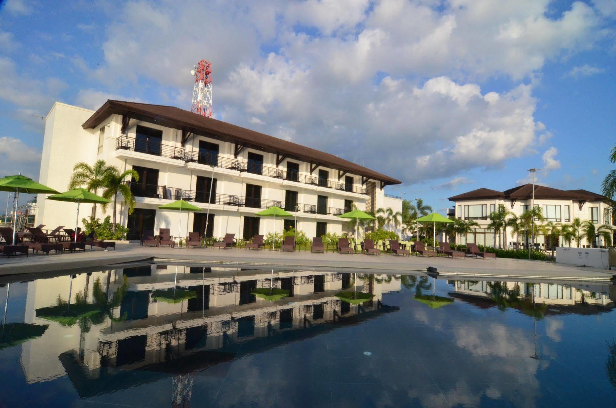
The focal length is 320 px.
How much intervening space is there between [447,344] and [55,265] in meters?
10.9

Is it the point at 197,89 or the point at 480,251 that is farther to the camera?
the point at 197,89

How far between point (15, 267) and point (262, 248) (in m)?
13.2

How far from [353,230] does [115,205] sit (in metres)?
21.1

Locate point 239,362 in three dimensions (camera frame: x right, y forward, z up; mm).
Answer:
(-800, 3750, -1849)

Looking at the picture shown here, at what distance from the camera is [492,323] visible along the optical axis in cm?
581

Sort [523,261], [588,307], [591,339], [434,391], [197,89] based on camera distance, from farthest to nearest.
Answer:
[197,89] > [523,261] > [588,307] > [591,339] > [434,391]

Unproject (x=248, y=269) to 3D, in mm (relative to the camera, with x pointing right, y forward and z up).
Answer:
(-2177, 11734, -2379)

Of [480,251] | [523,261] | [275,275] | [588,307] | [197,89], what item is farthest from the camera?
[197,89]

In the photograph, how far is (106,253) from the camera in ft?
42.5

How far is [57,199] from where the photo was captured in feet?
46.5

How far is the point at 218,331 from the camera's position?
15.6 ft

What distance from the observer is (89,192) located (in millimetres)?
13992

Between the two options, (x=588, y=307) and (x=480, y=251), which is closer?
(x=588, y=307)

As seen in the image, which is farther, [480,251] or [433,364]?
[480,251]

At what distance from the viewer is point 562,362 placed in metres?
4.15

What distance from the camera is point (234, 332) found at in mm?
4750

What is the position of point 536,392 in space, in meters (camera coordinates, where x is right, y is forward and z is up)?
(2.39, 3.35, -1.97)

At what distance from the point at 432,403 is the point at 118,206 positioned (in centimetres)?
2120

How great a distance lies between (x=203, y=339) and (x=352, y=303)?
3.54 meters

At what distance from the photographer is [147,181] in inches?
828

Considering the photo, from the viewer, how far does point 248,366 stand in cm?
364

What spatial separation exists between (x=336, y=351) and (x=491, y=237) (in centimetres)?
4006
